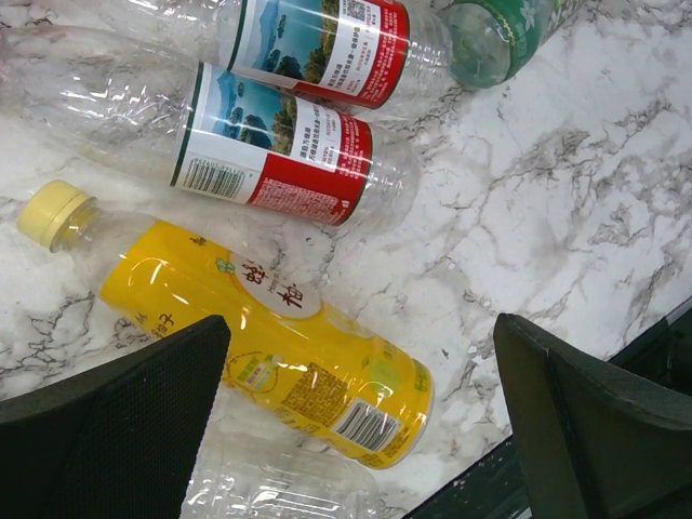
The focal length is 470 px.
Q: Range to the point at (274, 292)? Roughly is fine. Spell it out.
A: Twenty-four centimetres
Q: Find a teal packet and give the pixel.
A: Can't see any teal packet
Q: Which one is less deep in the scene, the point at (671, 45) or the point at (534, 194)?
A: The point at (534, 194)
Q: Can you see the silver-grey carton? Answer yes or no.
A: No
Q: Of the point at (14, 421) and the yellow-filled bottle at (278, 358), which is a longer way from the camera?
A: The yellow-filled bottle at (278, 358)
